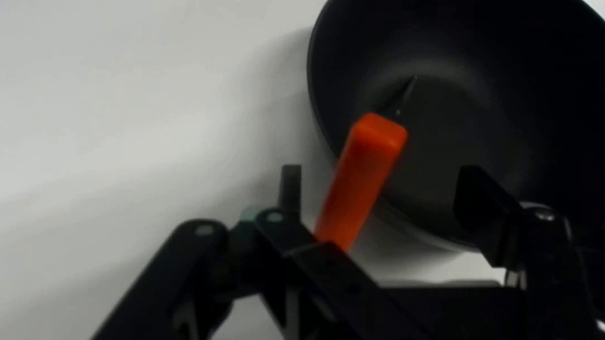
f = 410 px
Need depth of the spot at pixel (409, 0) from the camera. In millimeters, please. 261 mm, roughly.
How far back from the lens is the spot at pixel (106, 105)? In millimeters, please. Depth: 260 mm.
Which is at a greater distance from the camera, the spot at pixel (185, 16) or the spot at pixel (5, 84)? The spot at pixel (185, 16) is farther.
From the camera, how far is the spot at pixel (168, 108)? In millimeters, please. Somewhere near 265 mm.
